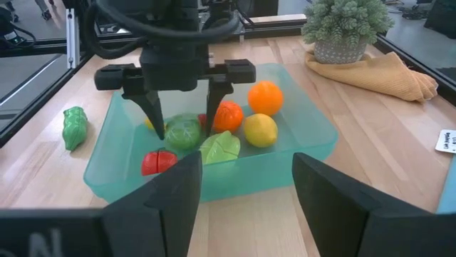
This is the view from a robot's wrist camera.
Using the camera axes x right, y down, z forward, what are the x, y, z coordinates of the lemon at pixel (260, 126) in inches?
(1.7, 0.0, 11.6)

